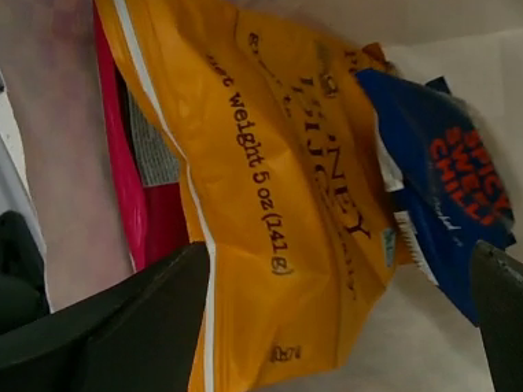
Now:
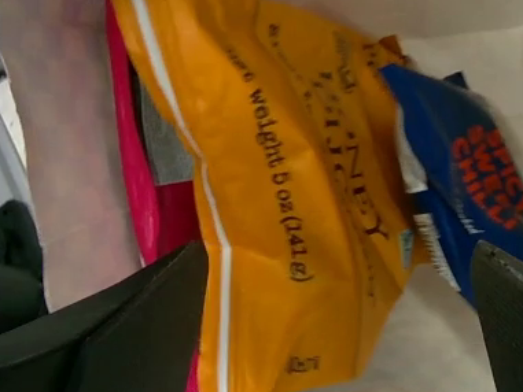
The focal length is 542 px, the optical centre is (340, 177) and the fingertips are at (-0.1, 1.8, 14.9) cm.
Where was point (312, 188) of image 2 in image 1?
[290, 186]
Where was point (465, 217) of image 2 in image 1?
[442, 214]
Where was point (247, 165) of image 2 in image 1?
[229, 165]
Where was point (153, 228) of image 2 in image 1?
[141, 227]
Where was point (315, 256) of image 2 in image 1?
[295, 251]
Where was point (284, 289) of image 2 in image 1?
[266, 283]
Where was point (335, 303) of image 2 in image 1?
[315, 295]
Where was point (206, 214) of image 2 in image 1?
[192, 213]
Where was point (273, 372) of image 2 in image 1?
[257, 361]
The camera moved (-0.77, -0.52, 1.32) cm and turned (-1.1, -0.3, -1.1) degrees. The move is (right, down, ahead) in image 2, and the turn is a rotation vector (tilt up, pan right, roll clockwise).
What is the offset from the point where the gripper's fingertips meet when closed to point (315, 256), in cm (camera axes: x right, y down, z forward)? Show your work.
Same point in image 1: (295, 251)
Lens distortion: small
Without the rotation = (295, 251) rotated by (1.1, 0.3, 1.1) degrees = (297, 240)
Parallax in x = 297 - 315 = -18 px
Pixels from centre = 297 - 340 = -43 px
Depth = (focal length · move right - pixels from centre · move ahead) / parallax = (542 · (-0.77) - (-43) · 1.32) / (-18) = (-417.34 - (-56.76)) / (-18) = -360.58 / (-18) = 20.0 cm
Right of the camera = (x - centre x) · depth / focal length = (315 - 340) · 20.0 / 542 = -0.9 cm
Down from the camera = (y - centre y) · depth / focal length = (256 - 177) · 20.0 / 542 = 2.9 cm
From the fingertips = (right, down, depth) - fingertips = (-0.9, 2.9, 20.0) - (-0.1, 1.8, 14.9) = (-0.8, 1.1, 5.1) cm
If I closed now, would that point be between the fingertips? no
